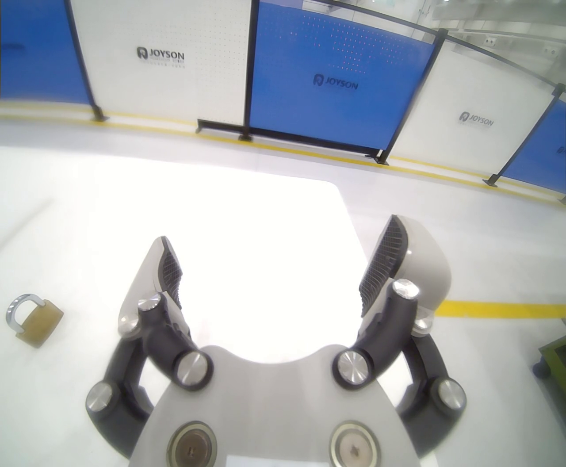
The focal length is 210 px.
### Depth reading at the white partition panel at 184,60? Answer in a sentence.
The white partition panel at 184,60 lies at roughly 1674 millimetres from the camera.

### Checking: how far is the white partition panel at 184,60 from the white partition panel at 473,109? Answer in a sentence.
Measured in 3D, the distance from the white partition panel at 184,60 to the white partition panel at 473,109 is 2696 millimetres.

